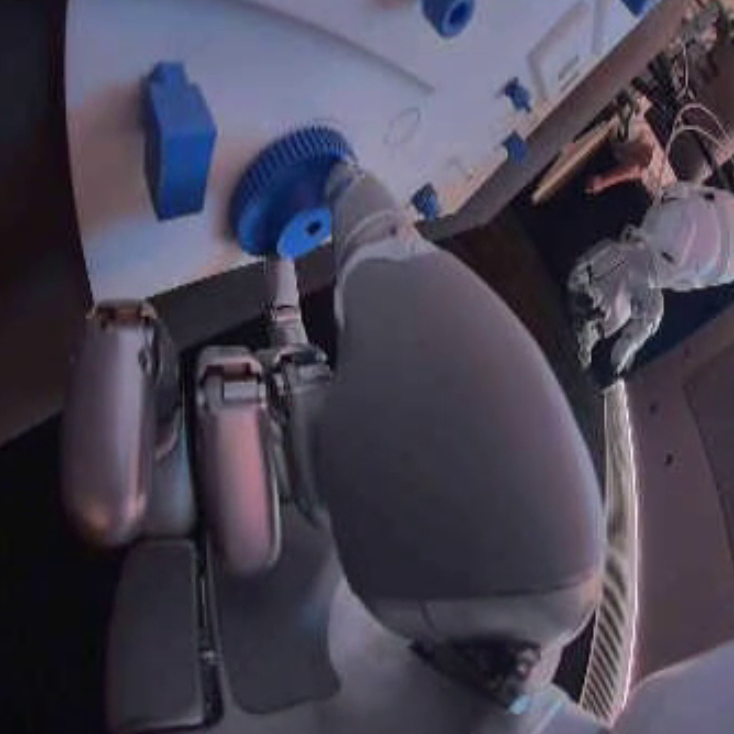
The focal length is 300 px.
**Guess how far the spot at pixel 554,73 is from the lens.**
Around 152mm.

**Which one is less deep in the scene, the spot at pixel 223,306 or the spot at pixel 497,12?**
the spot at pixel 497,12

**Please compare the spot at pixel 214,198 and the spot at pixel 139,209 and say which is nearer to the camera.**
Pretty sure it's the spot at pixel 139,209.

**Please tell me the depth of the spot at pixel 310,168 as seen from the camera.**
Somewhere near 102mm.

